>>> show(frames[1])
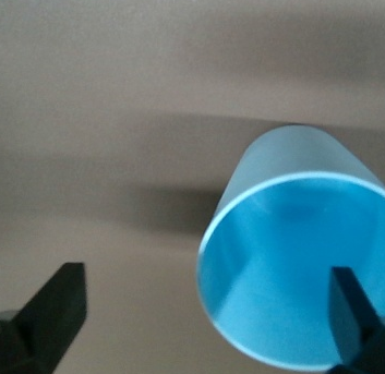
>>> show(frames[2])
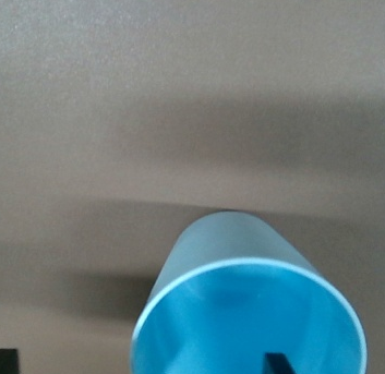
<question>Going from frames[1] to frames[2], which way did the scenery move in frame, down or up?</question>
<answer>Down.</answer>
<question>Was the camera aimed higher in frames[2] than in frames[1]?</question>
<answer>Yes.</answer>
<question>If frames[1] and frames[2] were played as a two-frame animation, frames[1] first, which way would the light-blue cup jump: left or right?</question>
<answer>Left.</answer>
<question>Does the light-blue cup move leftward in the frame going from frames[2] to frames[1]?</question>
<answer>No.</answer>
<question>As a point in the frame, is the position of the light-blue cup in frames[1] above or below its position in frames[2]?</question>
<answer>Above.</answer>
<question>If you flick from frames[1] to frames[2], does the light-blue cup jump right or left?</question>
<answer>Left.</answer>
